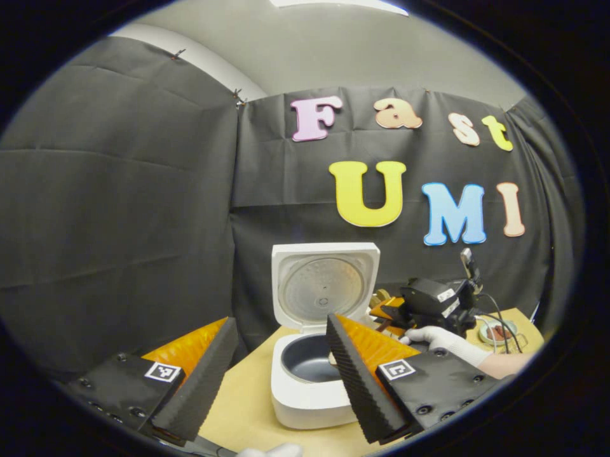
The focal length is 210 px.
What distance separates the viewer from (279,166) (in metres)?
1.002

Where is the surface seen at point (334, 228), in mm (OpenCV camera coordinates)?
(138, -2, 934)

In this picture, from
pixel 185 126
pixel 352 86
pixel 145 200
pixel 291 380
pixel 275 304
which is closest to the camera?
pixel 291 380

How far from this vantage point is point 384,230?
34.58 inches

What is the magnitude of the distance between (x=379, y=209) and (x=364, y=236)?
0.519ft

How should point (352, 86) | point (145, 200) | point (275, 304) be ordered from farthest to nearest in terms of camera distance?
point (352, 86)
point (145, 200)
point (275, 304)

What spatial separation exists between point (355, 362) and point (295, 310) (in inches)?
17.31

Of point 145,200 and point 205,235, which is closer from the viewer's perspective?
point 145,200

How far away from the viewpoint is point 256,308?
41.94 inches

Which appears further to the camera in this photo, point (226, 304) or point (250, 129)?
point (250, 129)

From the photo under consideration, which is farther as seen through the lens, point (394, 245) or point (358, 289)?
point (394, 245)

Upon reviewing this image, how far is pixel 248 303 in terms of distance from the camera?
3.506ft

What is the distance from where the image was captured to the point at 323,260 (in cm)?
45.3

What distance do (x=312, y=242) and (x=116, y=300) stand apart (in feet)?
2.876

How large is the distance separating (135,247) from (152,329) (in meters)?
0.370

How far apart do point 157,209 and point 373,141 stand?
1.030 m

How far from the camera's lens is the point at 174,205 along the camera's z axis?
0.693m

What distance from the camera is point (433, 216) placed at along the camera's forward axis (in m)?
0.817

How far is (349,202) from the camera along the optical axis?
2.995 feet

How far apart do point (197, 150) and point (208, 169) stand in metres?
0.123

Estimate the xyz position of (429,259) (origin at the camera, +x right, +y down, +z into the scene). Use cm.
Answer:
(59.9, 16.1, 82.5)

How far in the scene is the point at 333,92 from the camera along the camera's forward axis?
0.948m

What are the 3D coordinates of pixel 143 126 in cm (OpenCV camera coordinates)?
(-60.6, -46.1, 49.9)
